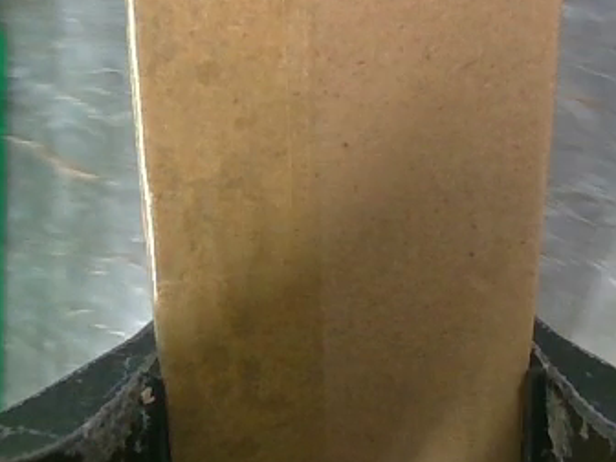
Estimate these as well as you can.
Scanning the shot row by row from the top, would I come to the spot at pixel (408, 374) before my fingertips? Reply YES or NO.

NO.

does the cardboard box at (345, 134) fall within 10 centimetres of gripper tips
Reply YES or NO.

YES.

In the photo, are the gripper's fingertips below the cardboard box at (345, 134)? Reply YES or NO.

YES.

